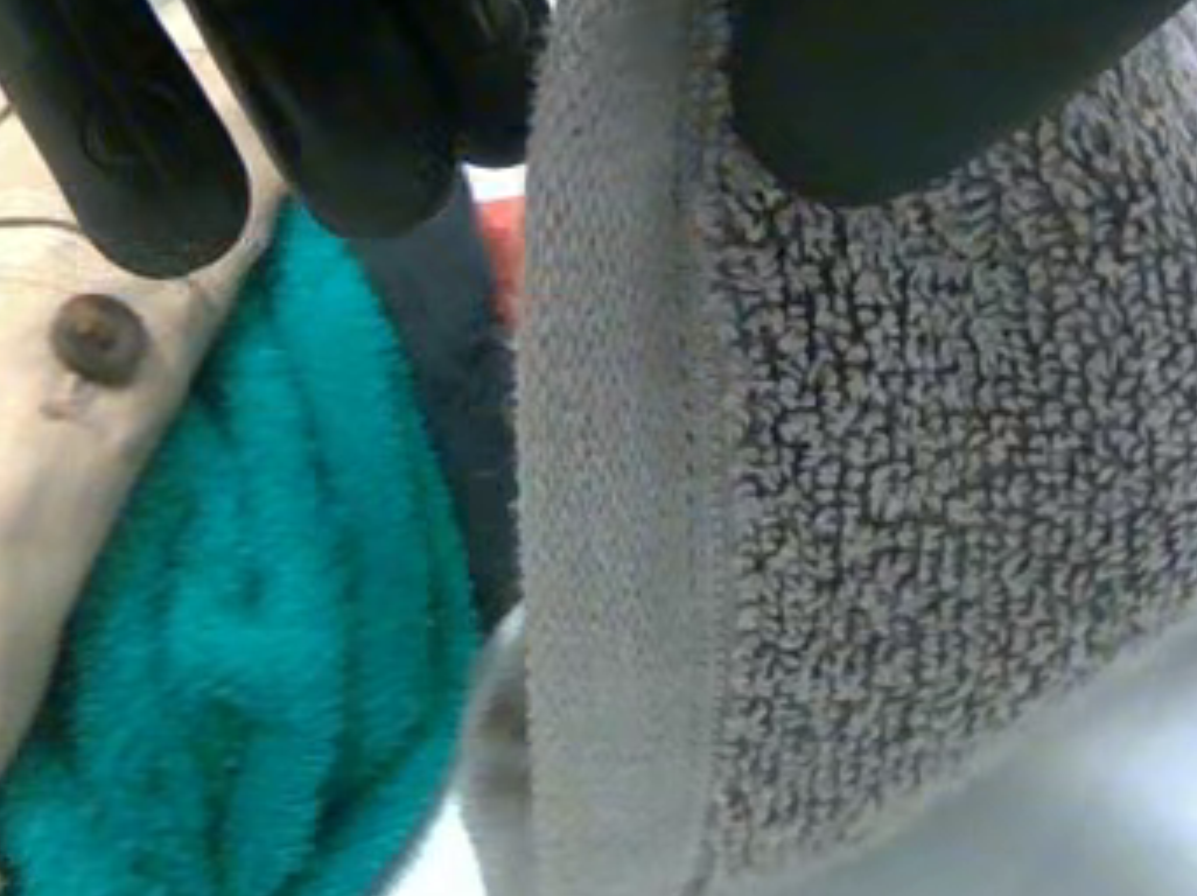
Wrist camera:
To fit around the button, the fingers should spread 1.5 centimetres.
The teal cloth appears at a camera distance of 22.3 centimetres.
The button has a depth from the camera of 22.5 centimetres.
